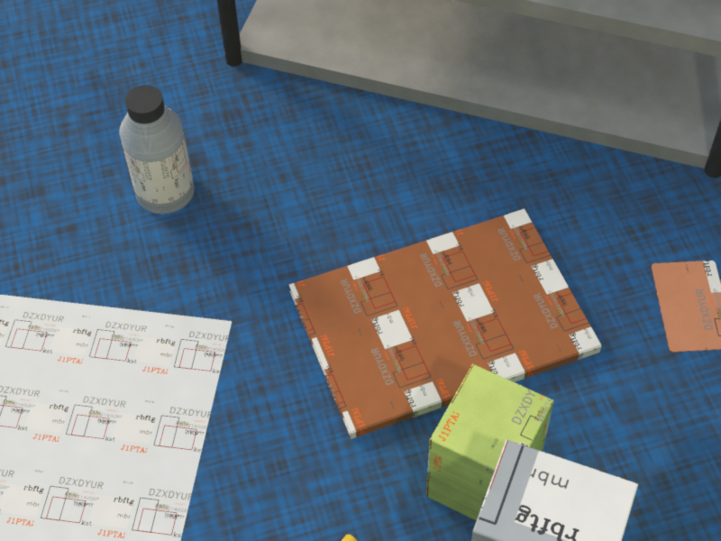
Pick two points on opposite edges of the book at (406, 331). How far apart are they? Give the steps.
True span ≈ 21.5 cm
Edges: (319, 362), (562, 277)
Span in the image = sqrt((562 - 319)^2 + (362 - 277)^2) = 257 px
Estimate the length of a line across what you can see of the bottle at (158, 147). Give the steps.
True span ≈ 5.0 cm
Edges: (125, 156), (184, 141)
Span in the image = sqrt((184 - 125)^2 + (156 - 141)^2) = 61 px
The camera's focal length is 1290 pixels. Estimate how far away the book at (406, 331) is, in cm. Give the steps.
Depth = focal length * true span / span in the image = 1290 * 21.5 / 257 = 107.9 cm
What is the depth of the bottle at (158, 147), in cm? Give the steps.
Depth = focal length * true span / span in the image = 1290 * 5.0 / 61 = 105.7 cm
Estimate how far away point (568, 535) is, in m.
0.78
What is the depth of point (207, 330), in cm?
105.7
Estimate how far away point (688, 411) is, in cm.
100.9
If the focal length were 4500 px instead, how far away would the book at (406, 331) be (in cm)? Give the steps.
Depth = focal length * true span / span in the image = 4500 * 21.5 / 257 = 376.5 cm
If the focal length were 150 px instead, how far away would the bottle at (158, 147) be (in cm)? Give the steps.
Depth = focal length * true span / span in the image = 150 * 5.0 / 61 = 12.3 cm
